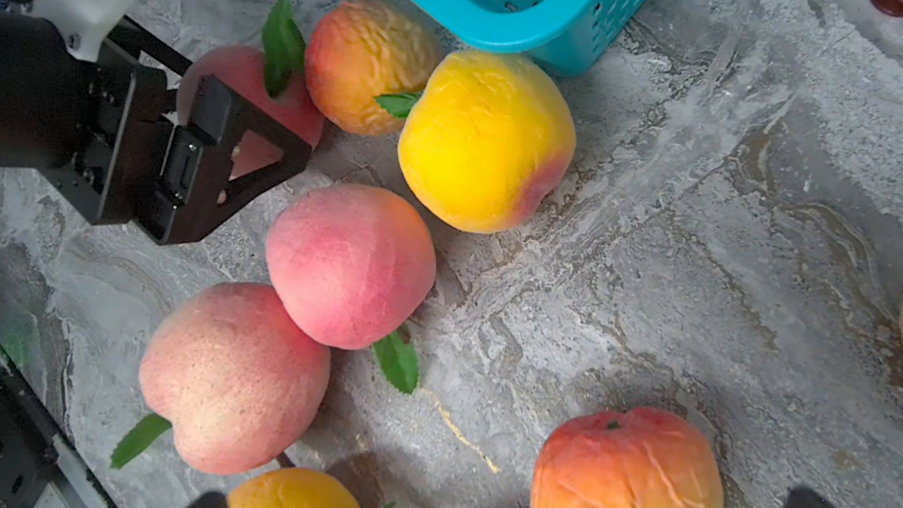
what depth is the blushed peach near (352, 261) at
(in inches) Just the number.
9.2
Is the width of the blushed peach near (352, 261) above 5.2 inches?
no
